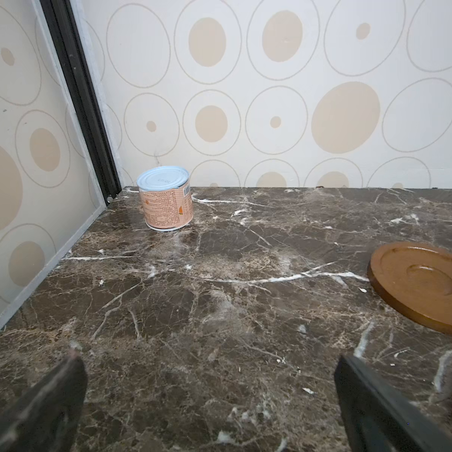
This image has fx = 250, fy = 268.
### Still short of the blue lid after the jaws advance 10 centimetres straight ahead? Yes or no?
Yes

### Tell me how far the end effector's fingertips are from the brown wooden disc coaster at 429,283. (Unit: cm)
27.0

### am I lined up on the blue lid to within 4 centimetres
Yes or no?
No

